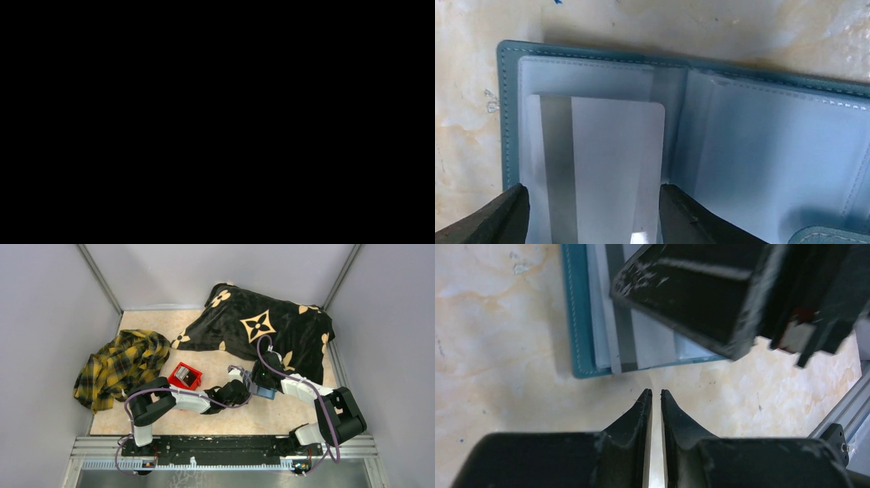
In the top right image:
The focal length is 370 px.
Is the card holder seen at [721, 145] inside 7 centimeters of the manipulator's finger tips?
yes

